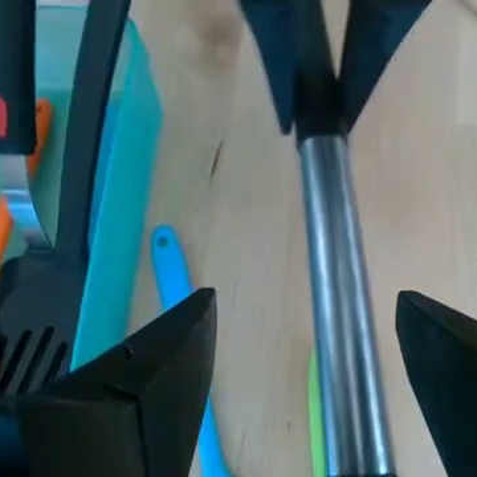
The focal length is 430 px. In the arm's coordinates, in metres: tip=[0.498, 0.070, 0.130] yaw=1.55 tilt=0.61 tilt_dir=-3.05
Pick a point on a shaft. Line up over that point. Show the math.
Shaft: pixel (338, 305)
Spot straight below the gripper: (311, 314)
Gap right in the picture ≈ 0.008 m
Gap up in the picture ≈ 0.002 m
Picture right, in the arm's axes = (cos(yaw), sin(yaw)) = (cos(1.55), sin(1.55)) = (0.021, 1.000)
Picture up, in the arm's axes = (-sin(yaw), cos(yaw)) = (-1.000, 0.021)
Move = gap right · picture right + gap up · picture up = 0.008 · (0.021, 1.000) + 0.002 · (-1.000, 0.021) = (-0.002, 0.008) m
New position = tip + move = (0.498, 0.070) + (-0.002, 0.008) = (0.496, 0.078) m
Distance to move = √((-0.002)² + 0.008²) = 0.008 m
Lined up before moving (within 0.02 m)? 0.008 < 0.02, so yes
